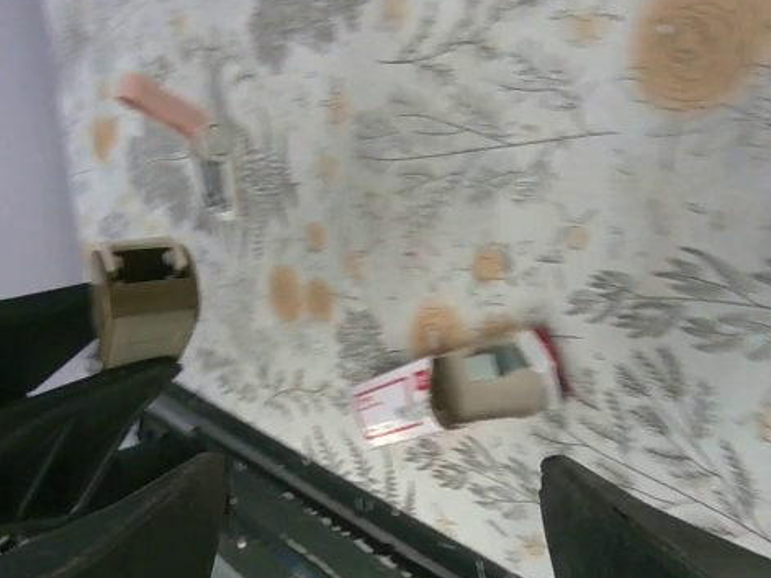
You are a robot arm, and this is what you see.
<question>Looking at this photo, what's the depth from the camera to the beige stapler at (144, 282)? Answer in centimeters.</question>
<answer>18.5 centimeters</answer>
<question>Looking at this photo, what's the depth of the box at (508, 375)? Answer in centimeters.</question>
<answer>29.2 centimeters</answer>
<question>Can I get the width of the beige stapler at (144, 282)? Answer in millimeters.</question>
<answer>31 millimeters</answer>
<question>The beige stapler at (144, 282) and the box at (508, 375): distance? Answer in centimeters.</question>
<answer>16.7 centimeters</answer>
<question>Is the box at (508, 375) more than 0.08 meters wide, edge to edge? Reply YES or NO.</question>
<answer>NO</answer>
